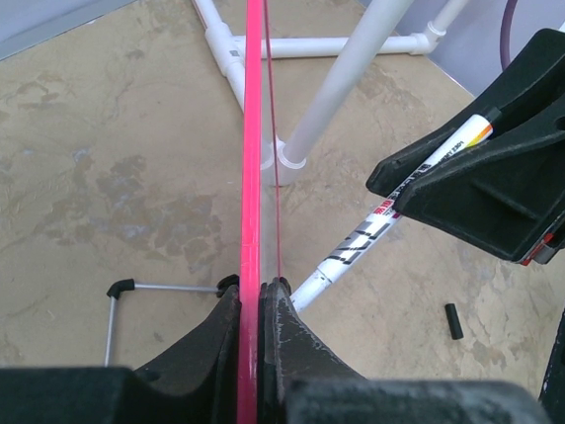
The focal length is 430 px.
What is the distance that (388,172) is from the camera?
0.17 m

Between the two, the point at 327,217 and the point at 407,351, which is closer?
the point at 407,351

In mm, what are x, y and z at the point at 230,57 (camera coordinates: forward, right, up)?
(530, -65, 191)

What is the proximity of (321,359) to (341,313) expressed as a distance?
1.242 ft

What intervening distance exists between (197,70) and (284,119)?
0.418 feet

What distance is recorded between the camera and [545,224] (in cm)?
18.7

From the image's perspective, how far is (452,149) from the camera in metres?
0.17

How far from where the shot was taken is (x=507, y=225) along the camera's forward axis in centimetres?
19.2

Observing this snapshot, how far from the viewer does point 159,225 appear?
42.8 cm

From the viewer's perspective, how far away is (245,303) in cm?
12.1

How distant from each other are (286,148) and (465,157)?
0.962ft

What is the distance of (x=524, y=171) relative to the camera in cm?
18.4

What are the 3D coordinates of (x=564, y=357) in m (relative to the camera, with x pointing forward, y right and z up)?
(0.515, 0.349, -0.179)

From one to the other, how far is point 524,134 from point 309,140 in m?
0.27

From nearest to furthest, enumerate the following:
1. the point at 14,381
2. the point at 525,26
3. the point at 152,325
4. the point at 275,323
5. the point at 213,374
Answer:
the point at 14,381 < the point at 213,374 < the point at 275,323 < the point at 152,325 < the point at 525,26

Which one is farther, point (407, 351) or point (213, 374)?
point (407, 351)

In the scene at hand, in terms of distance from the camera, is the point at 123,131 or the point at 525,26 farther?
the point at 525,26

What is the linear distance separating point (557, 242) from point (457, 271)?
0.35 m

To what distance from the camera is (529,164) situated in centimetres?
18.3

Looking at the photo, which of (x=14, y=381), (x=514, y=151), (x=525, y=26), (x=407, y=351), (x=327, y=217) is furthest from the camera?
(x=525, y=26)

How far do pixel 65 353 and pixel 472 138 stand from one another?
344 millimetres

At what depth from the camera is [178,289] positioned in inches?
15.85

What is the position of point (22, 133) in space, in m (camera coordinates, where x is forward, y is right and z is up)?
(0.425, -0.262, 0.078)
